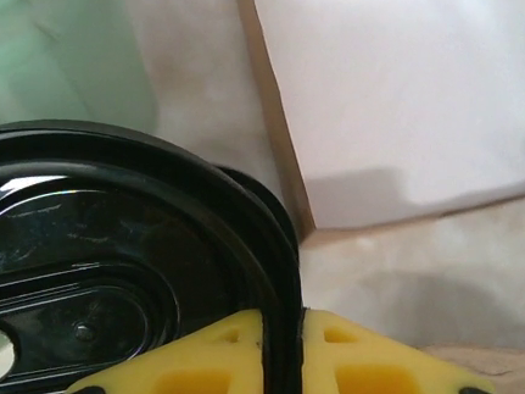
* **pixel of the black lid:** (x=74, y=248)
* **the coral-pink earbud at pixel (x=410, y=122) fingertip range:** Not in this picture
